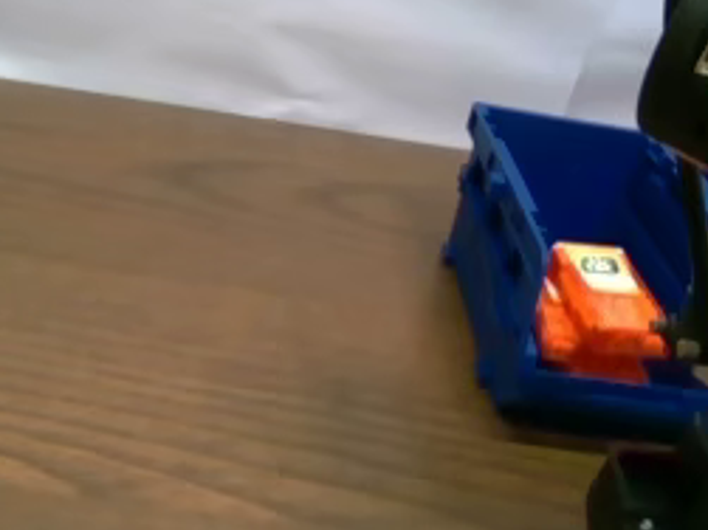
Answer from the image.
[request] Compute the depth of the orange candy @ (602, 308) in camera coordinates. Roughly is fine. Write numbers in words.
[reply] sixteen inches
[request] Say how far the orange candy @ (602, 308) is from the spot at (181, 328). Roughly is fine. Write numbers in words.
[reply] seven inches
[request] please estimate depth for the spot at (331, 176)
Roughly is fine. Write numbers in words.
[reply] twenty-two inches
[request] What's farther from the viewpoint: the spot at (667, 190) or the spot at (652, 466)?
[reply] the spot at (667, 190)
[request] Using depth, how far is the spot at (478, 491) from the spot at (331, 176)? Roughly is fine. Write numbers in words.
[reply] ten inches
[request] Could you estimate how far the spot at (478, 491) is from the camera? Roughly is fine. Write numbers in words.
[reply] fourteen inches
